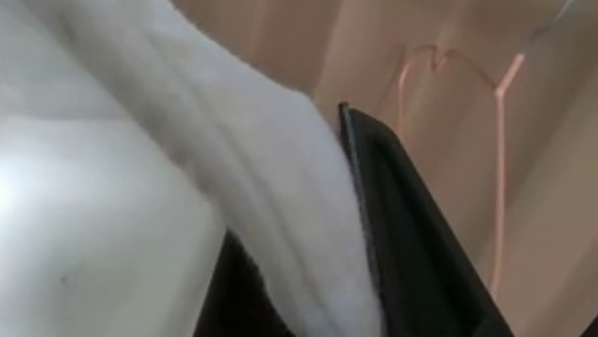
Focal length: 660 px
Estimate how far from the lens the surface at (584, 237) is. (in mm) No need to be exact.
About 668 millimeters
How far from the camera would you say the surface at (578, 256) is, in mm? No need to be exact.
About 681 millimeters
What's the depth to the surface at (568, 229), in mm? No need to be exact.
About 668 millimeters
